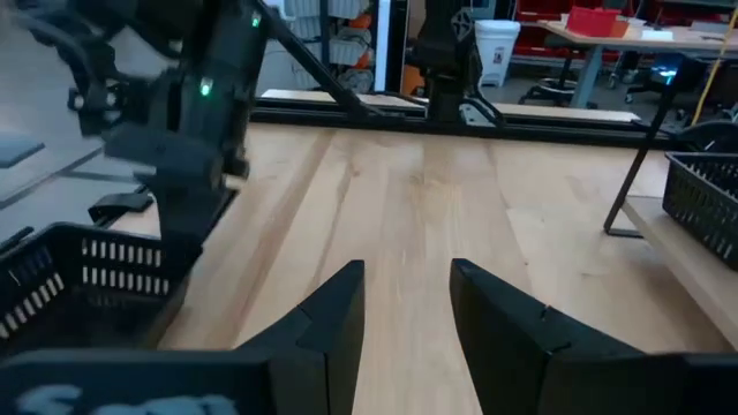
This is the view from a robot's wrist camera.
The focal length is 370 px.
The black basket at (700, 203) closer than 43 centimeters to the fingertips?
yes
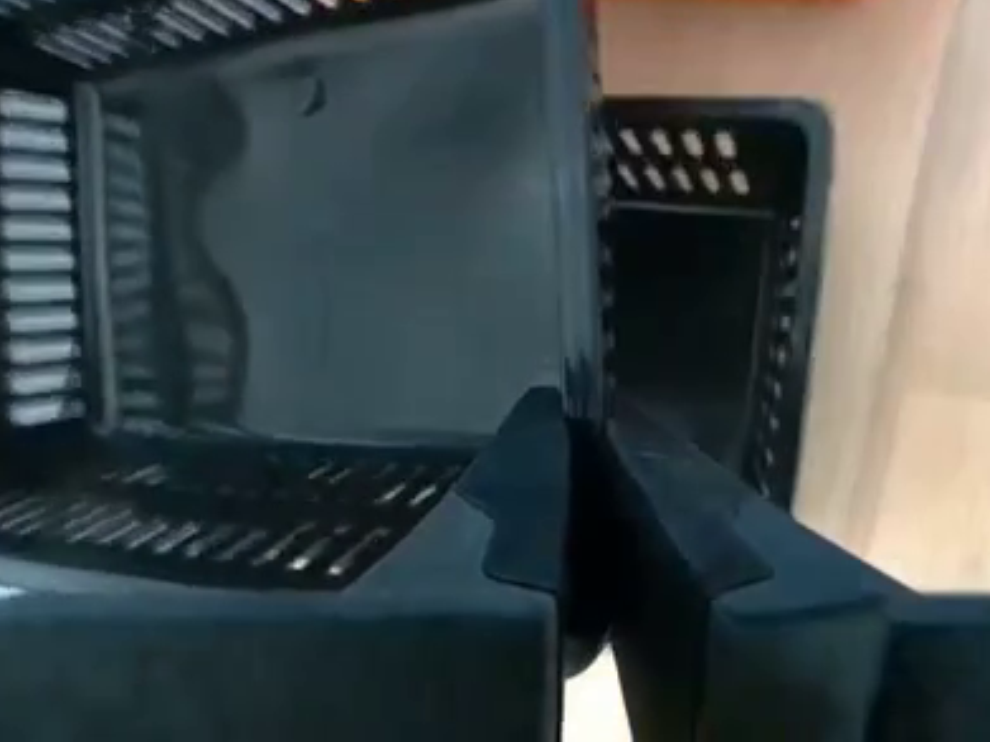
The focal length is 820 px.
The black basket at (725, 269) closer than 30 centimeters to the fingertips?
yes
